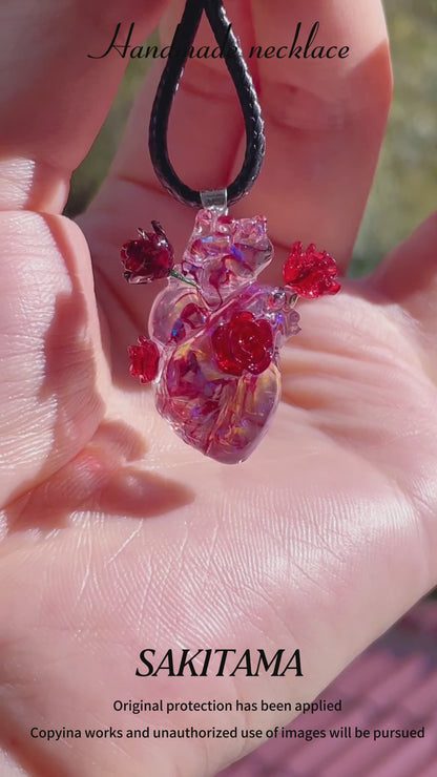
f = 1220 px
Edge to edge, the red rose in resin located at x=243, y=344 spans 10 mm.
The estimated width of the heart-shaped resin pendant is 23 mm.
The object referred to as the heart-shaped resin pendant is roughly 39 mm long.
